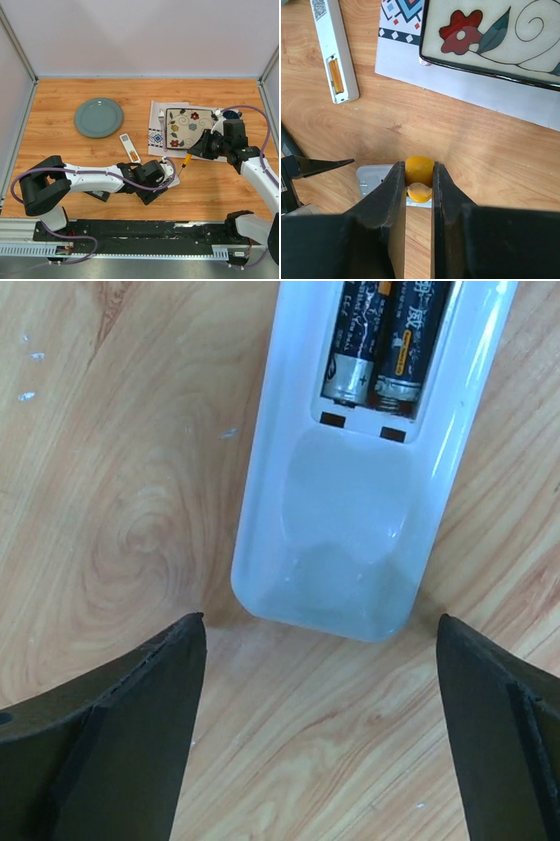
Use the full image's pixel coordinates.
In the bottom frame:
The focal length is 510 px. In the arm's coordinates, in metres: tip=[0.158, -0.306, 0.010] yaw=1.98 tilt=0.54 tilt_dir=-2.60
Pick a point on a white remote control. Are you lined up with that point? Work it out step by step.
White remote control: at (353, 502)
Going straight down, the gripper lands at: (320, 624)
Gap right in the picture ≈ 0.008 m
Gap up in the picture ≈ 0.040 m
Picture right, in the arm's axes = (cos(yaw), sin(yaw)) = (cos(1.98), sin(1.98)) = (-0.398, 0.917)
Picture up, in the arm's axes = (-sin(yaw), cos(yaw)) = (-0.917, -0.398)
Move = gap right × picture right + gap up × picture up = 0.008 × (-0.398, 0.917) + 0.040 × (-0.917, -0.398) = (-0.040, -0.009) m
New position = tip + move = (0.158, -0.306) + (-0.040, -0.009) = (0.118, -0.315) m
Length of the move = √((-0.040)² + (-0.009)²) = 0.041 m
Lined up (within 0.02 m)? 0.041 ≥ 0.02, so no
